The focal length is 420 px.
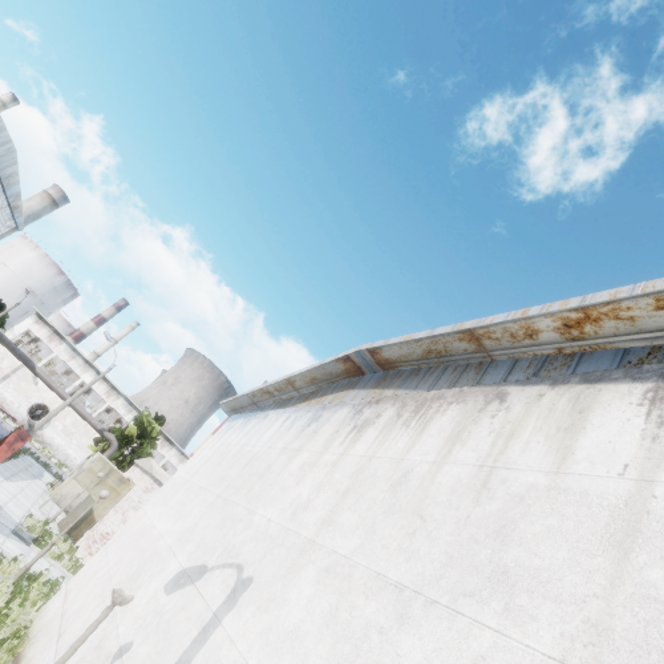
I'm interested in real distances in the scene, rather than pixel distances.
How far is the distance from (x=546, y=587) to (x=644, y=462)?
1.20 m

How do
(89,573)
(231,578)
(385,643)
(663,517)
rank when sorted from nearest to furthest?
1. (663,517)
2. (385,643)
3. (231,578)
4. (89,573)

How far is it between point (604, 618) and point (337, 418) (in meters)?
5.77

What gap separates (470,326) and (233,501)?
5.73 metres

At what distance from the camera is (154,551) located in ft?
29.6

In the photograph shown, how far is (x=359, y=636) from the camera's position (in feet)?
11.7

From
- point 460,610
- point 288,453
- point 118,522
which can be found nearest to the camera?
point 460,610

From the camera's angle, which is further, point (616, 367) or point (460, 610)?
point (616, 367)

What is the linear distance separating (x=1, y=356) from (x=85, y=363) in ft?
26.3

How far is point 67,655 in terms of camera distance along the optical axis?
5.40 metres

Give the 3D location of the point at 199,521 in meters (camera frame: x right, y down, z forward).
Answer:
(-2.72, 3.95, 8.64)

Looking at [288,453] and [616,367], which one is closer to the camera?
[616,367]

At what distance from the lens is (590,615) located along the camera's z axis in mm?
2511

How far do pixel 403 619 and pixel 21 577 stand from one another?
15021 mm

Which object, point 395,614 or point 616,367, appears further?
point 616,367

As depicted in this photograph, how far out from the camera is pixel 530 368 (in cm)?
508

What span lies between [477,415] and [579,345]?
136 cm

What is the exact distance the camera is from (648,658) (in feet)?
7.10

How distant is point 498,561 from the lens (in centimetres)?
324

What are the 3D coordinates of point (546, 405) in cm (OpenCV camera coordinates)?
(224, 78, 435)

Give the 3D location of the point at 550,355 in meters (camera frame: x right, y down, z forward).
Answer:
(2.62, 0.30, 5.03)

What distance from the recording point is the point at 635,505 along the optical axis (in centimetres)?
288

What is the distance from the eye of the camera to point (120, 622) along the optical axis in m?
7.24
